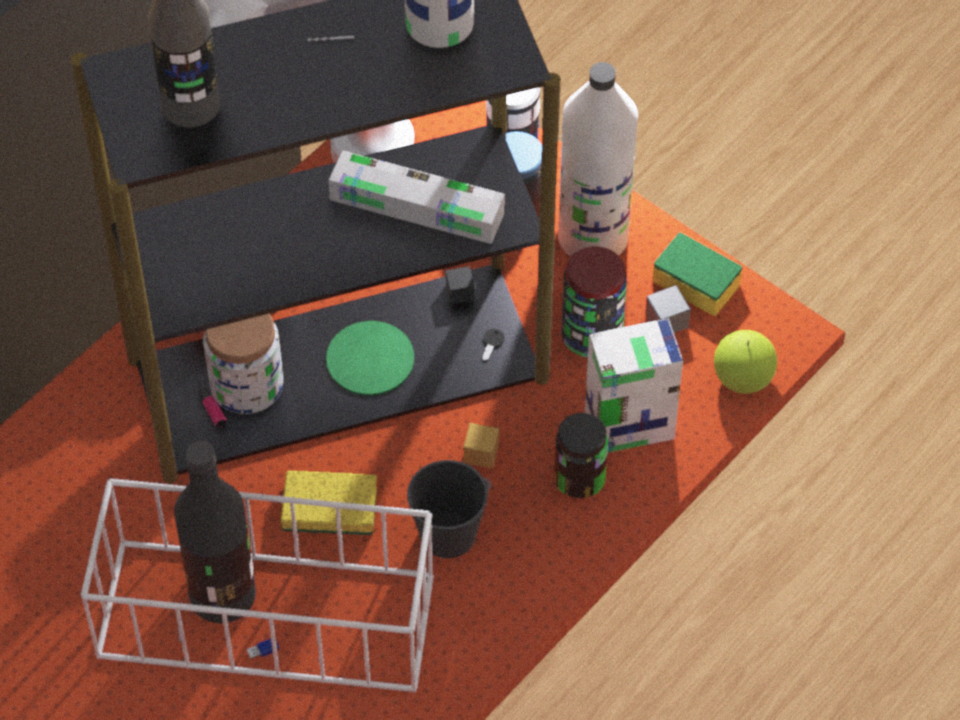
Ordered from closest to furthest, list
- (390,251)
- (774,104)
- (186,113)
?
(186,113), (390,251), (774,104)

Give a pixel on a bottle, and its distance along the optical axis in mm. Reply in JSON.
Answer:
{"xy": [597, 164], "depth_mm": 3204}

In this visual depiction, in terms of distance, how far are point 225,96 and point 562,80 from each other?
1860 mm

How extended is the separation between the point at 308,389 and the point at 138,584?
1.046 feet

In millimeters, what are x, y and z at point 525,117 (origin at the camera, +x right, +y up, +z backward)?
(56, 299, -3370)

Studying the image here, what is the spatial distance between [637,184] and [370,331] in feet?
4.18

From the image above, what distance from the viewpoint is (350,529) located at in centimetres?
314.0

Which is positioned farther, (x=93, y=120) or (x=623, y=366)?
(x=623, y=366)

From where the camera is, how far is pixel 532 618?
3.09 meters

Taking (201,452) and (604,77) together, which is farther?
(604,77)

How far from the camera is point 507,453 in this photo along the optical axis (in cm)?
321.2

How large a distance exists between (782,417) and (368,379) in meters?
1.14

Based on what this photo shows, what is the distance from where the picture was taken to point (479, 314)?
130.40 inches

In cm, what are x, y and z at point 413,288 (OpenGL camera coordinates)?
(-8.1, 8.7, -333.4)

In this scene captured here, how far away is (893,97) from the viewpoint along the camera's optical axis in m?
4.58

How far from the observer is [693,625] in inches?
158.34

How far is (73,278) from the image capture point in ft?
12.18

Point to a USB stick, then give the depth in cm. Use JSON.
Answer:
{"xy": [262, 649], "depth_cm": 305.6}

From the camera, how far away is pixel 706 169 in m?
4.50
